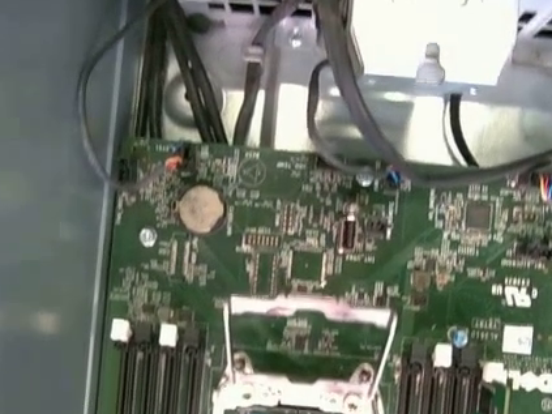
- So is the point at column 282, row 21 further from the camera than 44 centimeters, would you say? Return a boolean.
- False
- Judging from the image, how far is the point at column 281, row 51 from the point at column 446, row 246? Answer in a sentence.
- From the point at column 281, row 51 to the point at column 446, row 246 it is 12.1 centimeters.
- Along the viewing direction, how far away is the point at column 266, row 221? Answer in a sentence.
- As far as I can tell, the point at column 266, row 221 is 23.4 centimeters from the camera.
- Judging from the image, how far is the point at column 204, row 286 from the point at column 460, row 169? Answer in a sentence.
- The Euclidean distance from the point at column 204, row 286 to the point at column 460, row 169 measures 12.7 centimeters.
